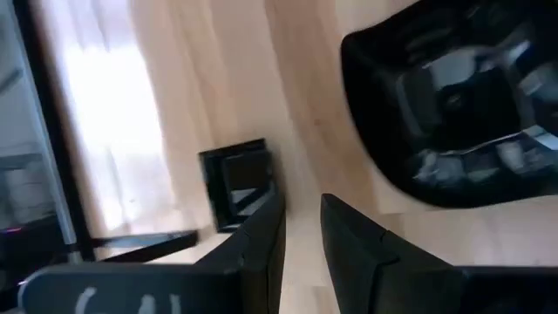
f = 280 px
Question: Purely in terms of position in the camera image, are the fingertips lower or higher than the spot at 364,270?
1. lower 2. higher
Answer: 2

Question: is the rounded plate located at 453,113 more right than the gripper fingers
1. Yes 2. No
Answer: 1

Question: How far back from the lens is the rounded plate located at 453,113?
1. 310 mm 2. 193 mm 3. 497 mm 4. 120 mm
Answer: 4

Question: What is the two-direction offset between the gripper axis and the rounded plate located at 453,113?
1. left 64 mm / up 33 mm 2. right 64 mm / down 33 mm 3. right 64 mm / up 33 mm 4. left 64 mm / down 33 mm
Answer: 3

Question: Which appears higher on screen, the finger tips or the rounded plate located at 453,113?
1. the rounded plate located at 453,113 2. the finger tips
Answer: 1

